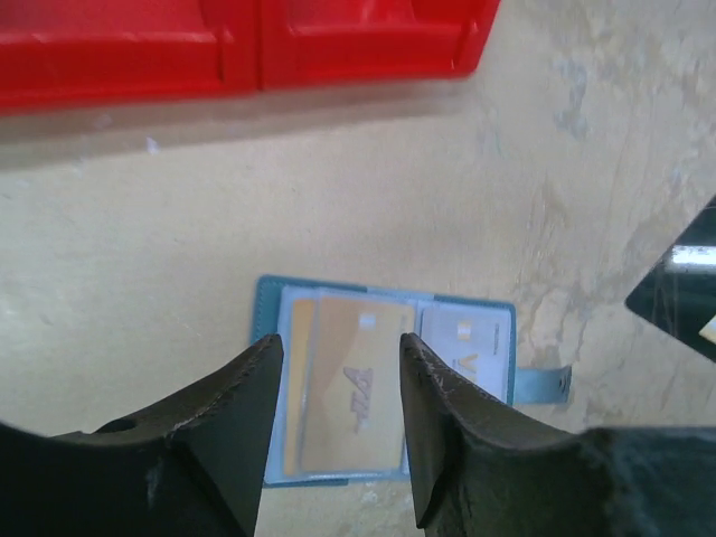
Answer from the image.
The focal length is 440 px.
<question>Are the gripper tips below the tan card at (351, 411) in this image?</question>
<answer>No.</answer>
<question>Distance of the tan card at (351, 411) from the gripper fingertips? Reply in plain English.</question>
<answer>The Euclidean distance from the gripper fingertips to the tan card at (351, 411) is 8.8 cm.</answer>
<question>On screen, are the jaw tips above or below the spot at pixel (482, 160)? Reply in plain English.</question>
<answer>In the image, the jaw tips are below the spot at pixel (482, 160).</answer>
